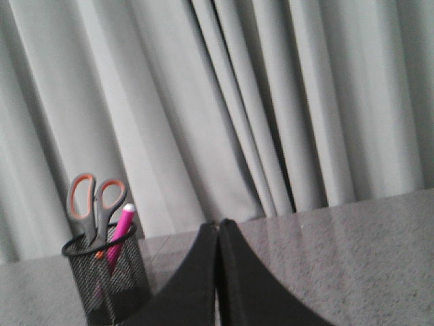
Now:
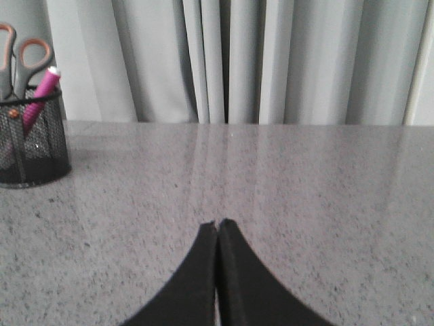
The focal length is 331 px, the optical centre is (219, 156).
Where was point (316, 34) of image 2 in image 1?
[364, 109]
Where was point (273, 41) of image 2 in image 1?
[322, 125]
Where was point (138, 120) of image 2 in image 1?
hidden
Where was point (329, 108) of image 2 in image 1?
[401, 176]
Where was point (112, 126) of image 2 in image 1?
[186, 237]
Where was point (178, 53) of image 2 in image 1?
[233, 156]
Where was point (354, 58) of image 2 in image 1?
[413, 121]
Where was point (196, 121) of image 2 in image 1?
[263, 216]
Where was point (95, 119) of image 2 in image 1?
[169, 232]
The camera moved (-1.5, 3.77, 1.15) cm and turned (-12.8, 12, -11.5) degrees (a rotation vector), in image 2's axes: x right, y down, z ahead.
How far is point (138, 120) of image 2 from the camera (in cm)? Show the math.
In image 1: hidden, so can't triangulate
Estimated depth ≈ 64.6 cm
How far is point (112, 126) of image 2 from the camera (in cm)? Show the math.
In image 1: (186, 237)
Lens distortion: small
Without the rotation = (186, 237) rotated by (12.8, -12, 11.5) degrees = (107, 148)
Shift in y = 148 − 126 = 22 px
Pixels from centre = 148 − 156 = -8 px
Depth = (focal length × move down − pixels from centre × move ahead) / shift = (331 × 3.77 − (-8) × 1.15) / 22 = (1247.87 − (-9.2)) / 22 = 1257.07 / 22 = 57.1 cm
